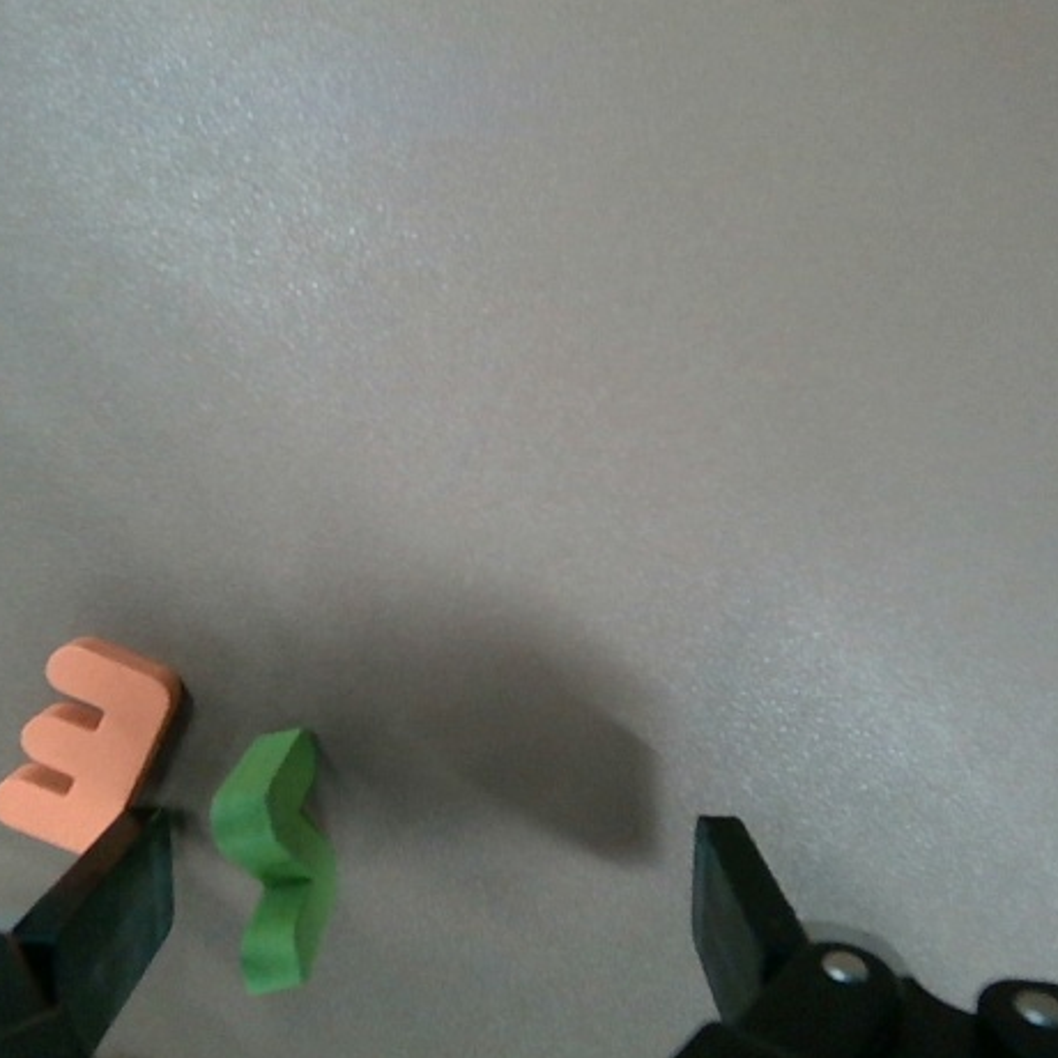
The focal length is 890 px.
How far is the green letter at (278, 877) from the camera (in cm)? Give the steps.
Real size ≈ 3.7 cm
Opposite edges: (257, 738), (295, 988)
Size in pixels = √((295 − 257)² + (988 − 738)²) = 253 px
Distance = focal length × real size / size in pixels = 890 × 3.7 / 253 = 13.0 cm
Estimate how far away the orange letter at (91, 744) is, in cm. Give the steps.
Real size ≈ 3.4 cm
Opposite edges: (49, 843), (132, 651)
Size in pixels = √((132 − 49)² + (843 − 651)²) = 209 px
Distance = focal length × real size / size in pixels = 890 × 3.4 / 209 = 14.5 cm
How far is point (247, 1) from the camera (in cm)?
14.2
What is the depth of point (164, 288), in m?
0.145
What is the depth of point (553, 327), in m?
0.151
